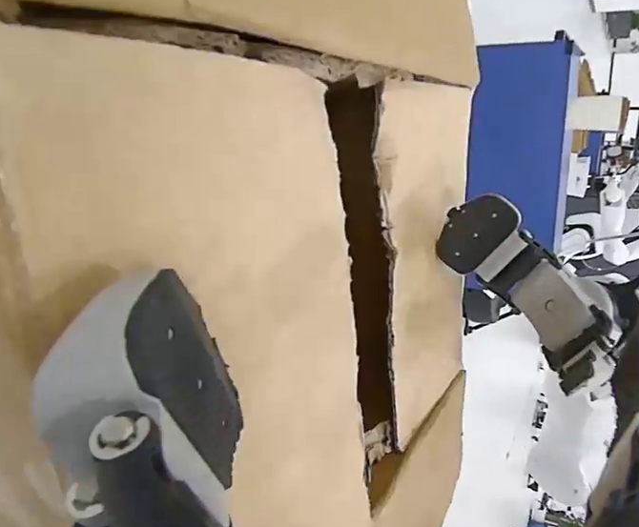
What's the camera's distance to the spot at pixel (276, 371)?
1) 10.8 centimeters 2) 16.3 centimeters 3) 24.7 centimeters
2
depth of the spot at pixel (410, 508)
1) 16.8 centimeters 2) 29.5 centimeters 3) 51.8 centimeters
2
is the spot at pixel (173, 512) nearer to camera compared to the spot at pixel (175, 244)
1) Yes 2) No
1
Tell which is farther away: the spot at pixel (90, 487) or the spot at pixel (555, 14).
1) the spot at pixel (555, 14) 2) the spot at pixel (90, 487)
1
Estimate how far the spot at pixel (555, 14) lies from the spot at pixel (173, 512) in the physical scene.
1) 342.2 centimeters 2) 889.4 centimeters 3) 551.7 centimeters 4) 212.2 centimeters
3
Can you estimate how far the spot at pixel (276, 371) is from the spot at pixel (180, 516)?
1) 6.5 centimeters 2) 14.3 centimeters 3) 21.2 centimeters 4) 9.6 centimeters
4
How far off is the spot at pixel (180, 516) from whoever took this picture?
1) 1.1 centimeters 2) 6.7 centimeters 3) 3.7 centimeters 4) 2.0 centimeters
2
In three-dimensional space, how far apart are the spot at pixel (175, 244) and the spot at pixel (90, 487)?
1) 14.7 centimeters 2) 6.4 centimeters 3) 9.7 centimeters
2
